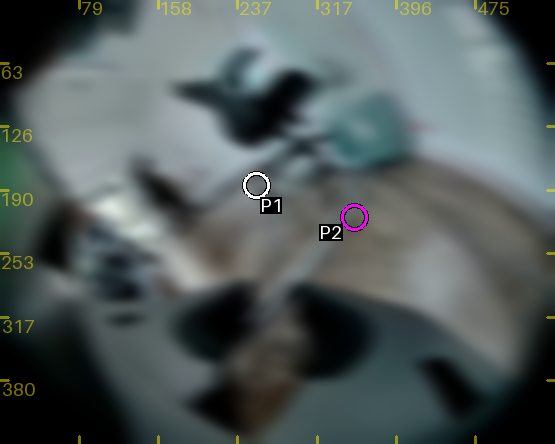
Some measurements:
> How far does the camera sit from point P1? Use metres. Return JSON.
{"result_m": 1.30}
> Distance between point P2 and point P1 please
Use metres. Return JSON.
{"result_m": 1.14}
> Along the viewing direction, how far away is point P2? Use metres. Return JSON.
{"result_m": 0.29}
